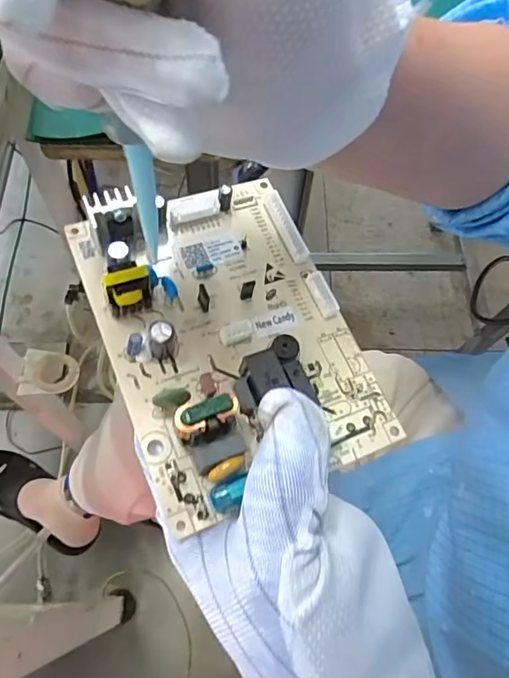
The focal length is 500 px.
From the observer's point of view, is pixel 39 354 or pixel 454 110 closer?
pixel 454 110

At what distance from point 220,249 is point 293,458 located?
10.6 centimetres

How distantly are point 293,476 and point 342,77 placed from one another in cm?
11.8

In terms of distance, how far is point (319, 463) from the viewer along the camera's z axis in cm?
16.6

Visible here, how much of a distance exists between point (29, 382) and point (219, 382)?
1.134 ft

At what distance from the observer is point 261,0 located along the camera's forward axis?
109 mm

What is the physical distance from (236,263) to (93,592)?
0.917 metres

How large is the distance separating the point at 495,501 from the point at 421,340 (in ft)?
3.218

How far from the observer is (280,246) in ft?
0.761

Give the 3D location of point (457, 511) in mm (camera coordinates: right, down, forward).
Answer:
(96, 82, 237)

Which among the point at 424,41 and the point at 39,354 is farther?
the point at 39,354

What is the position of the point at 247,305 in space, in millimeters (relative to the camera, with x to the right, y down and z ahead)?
(-3, -15, 217)

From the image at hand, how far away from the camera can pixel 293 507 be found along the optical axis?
15.5 centimetres

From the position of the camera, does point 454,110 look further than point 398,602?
Yes

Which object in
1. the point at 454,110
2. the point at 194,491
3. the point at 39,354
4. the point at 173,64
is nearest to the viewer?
the point at 173,64

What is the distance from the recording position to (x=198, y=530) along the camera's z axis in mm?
177

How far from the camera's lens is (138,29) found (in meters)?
0.104

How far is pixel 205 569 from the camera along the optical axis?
170mm

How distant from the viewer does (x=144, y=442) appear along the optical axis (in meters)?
0.187

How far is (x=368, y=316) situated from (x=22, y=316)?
778mm

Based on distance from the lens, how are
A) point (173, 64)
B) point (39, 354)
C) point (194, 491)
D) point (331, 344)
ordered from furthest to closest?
point (39, 354), point (331, 344), point (194, 491), point (173, 64)

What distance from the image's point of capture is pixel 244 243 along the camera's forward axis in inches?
9.04

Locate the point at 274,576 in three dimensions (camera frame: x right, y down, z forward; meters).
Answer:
(0.006, 0.071, 0.149)
